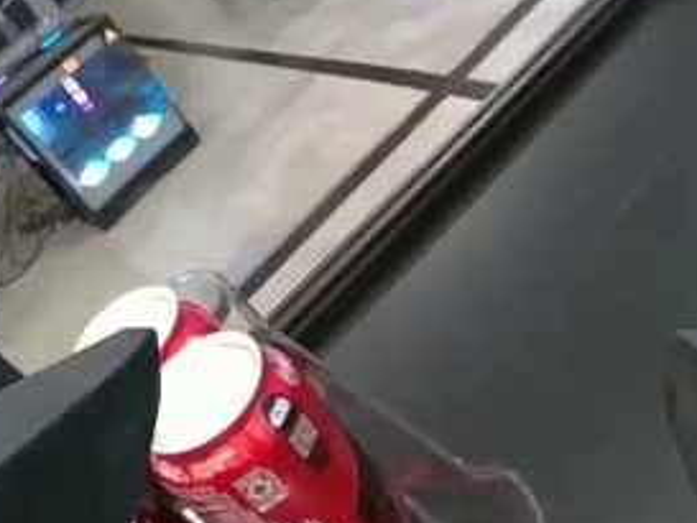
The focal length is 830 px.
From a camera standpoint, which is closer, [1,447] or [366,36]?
[1,447]

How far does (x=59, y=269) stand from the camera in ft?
8.690

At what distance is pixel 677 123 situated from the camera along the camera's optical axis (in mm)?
486

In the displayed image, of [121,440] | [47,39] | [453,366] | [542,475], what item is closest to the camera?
[121,440]

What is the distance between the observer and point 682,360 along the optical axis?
103 mm

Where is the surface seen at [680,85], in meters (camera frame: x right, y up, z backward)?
(0.205, 0.109, -0.509)

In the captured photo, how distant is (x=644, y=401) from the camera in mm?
371

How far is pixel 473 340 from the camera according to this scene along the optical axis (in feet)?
1.458

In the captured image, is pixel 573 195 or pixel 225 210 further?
pixel 225 210

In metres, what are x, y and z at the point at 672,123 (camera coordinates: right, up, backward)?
(0.191, 0.082, -0.487)

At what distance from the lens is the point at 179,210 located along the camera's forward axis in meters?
2.548

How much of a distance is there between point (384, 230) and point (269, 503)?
0.250m

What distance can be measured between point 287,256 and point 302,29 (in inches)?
51.56

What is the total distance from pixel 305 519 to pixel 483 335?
0.548 feet

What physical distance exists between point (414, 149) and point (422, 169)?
164.9 cm

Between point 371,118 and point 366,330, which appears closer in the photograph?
point 366,330

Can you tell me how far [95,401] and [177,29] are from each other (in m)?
3.955

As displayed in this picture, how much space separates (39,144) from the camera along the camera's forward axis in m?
2.486

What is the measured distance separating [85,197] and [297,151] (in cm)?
71.1

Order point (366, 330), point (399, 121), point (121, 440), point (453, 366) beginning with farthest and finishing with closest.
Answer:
point (399, 121) > point (366, 330) > point (453, 366) > point (121, 440)

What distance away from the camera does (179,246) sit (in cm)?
239.7

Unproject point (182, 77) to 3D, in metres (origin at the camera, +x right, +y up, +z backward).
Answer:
(-0.678, 0.751, -3.335)

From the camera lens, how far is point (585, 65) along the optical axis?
1.872ft
